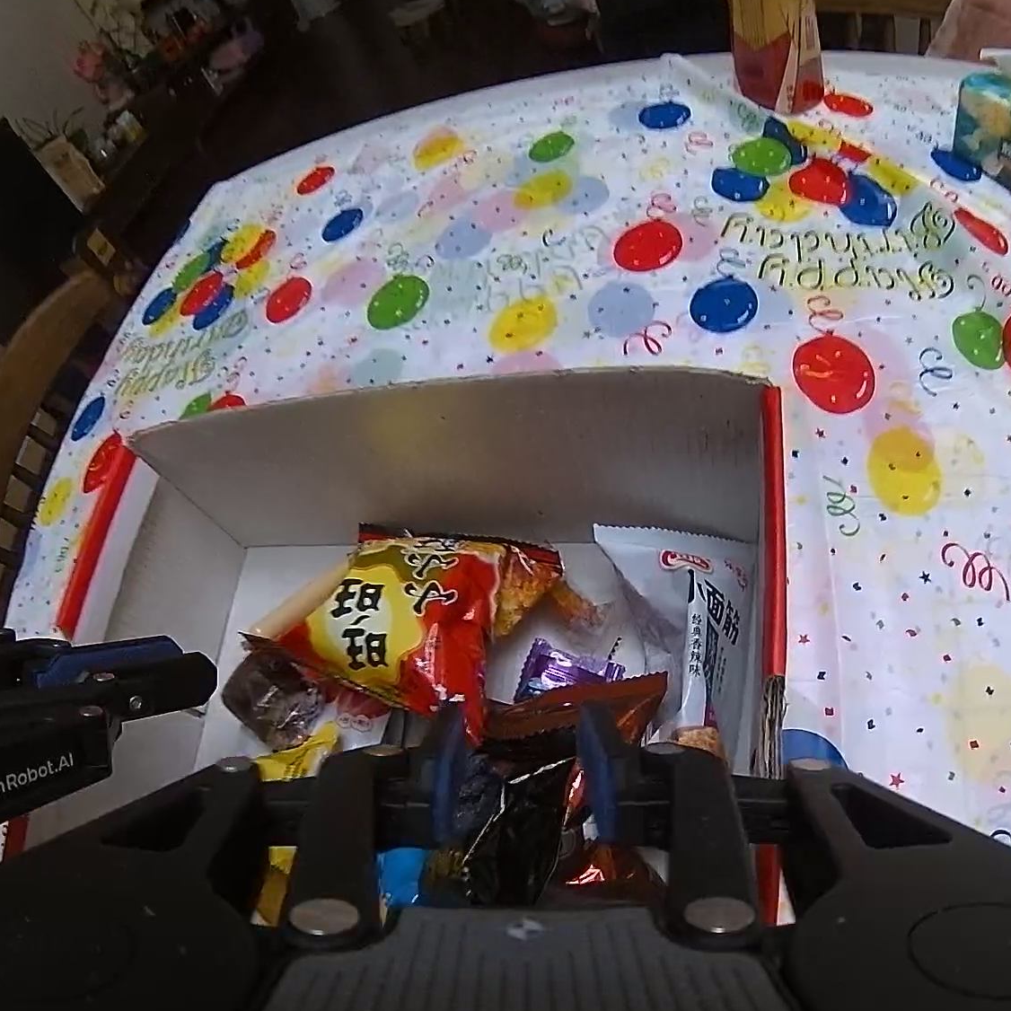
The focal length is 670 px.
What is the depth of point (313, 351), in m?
0.421
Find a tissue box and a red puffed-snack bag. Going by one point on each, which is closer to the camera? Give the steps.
Tissue box: at (1006, 119), depth ≈ 28.7 cm
Red puffed-snack bag: at (402, 630), depth ≈ 23.1 cm
Compare the depths: 23.1 < 28.7
Answer: red puffed-snack bag
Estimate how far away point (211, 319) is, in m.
0.481
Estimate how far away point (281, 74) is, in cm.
279.0
